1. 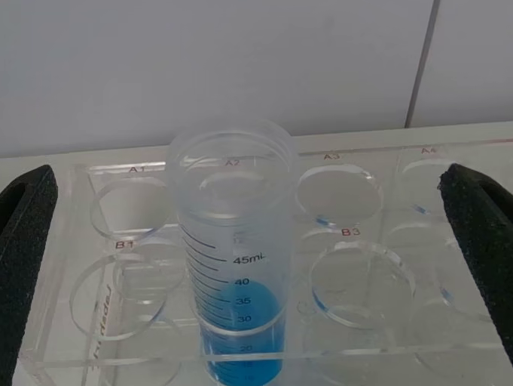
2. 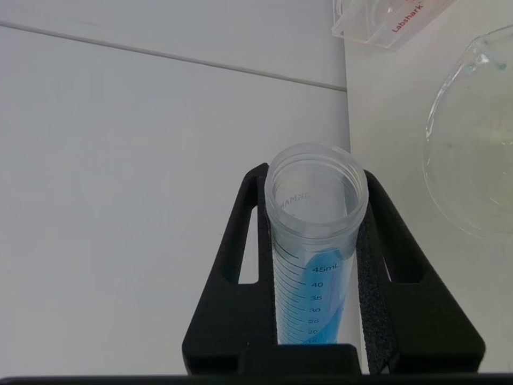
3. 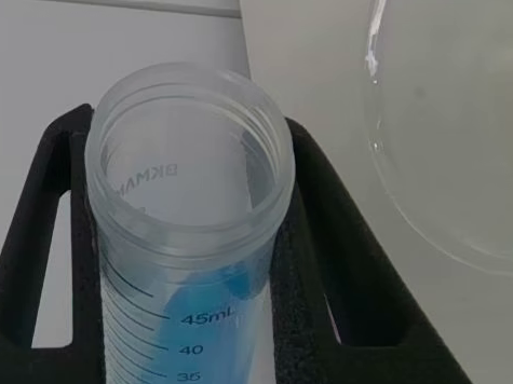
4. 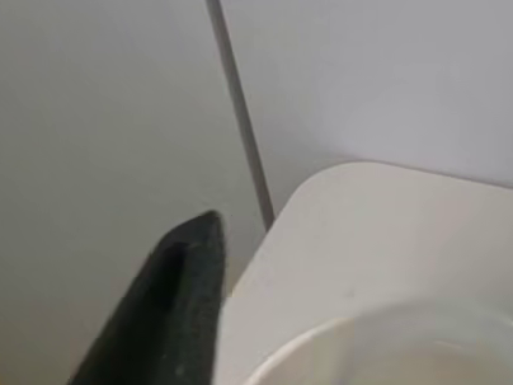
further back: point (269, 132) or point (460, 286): point (269, 132)
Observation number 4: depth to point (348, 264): 314 millimetres
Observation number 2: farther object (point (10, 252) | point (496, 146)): point (10, 252)
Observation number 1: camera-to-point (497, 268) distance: 100 millimetres
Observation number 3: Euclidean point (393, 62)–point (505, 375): 173 millimetres
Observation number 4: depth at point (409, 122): 328 millimetres
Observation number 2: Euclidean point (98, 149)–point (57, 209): 69 millimetres
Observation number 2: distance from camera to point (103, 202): 351 millimetres
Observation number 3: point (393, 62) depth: 169 millimetres
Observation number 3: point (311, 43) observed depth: 389 millimetres
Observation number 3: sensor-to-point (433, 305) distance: 331 millimetres
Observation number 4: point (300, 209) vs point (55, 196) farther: point (55, 196)
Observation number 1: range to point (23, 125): 297 millimetres
